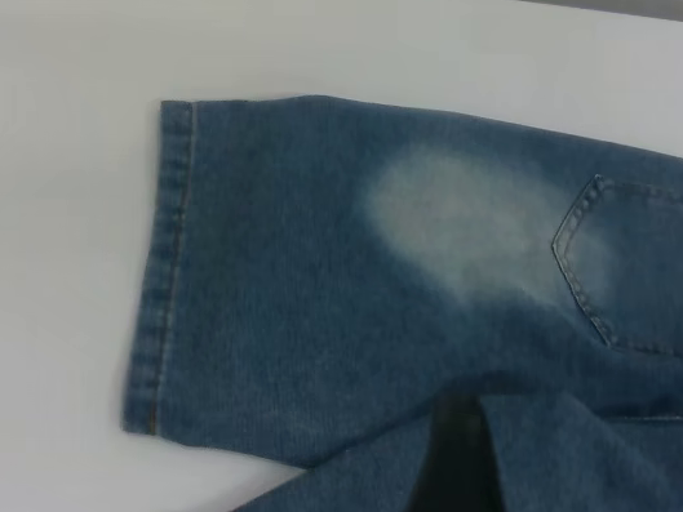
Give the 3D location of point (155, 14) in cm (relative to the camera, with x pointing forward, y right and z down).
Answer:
(48.8, -11.2, -14.6)

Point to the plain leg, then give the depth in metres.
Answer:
[306, 281], 0.427 metres

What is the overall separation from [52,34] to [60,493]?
0.844 feet

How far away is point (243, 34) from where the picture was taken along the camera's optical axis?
0.501m

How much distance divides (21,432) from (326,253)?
0.175 meters

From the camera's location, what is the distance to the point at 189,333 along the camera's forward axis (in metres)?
0.403

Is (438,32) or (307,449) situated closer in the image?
(307,449)

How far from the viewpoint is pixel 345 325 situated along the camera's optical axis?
0.422 meters

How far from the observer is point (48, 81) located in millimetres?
452

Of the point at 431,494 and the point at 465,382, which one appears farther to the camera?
the point at 465,382

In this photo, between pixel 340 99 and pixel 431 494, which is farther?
pixel 340 99

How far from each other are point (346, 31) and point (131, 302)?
0.233m

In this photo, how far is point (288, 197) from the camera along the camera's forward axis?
446 millimetres

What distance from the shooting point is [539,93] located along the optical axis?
547 mm

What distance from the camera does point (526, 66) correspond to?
55.4cm

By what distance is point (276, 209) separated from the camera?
17.40 inches

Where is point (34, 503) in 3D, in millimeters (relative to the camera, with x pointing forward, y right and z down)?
(365, -139, 113)

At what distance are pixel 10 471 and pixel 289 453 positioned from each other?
0.127 meters
